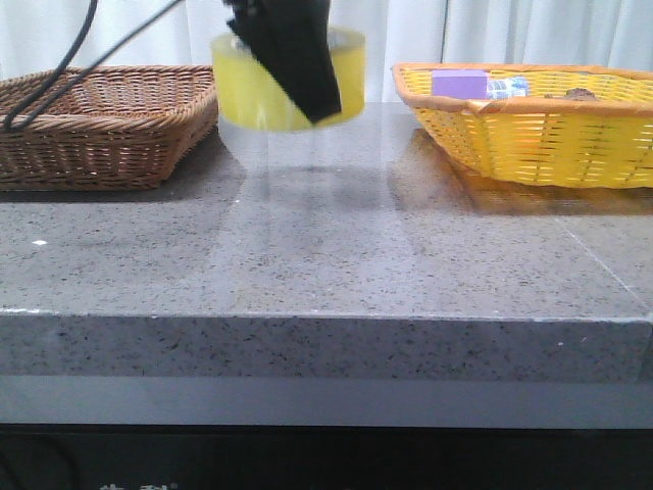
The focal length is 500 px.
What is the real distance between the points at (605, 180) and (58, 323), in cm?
36.3
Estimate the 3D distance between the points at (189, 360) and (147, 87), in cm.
51.6
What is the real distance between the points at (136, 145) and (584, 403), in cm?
34.5
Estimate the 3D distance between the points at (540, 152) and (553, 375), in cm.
15.9
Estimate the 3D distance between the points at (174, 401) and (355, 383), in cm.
10.7
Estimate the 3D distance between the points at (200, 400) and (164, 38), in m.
0.701
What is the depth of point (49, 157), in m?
0.382
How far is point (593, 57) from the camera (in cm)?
83.7
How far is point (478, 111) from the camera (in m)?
0.320
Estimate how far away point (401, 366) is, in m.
0.260
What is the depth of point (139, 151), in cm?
38.1
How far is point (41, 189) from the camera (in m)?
0.408
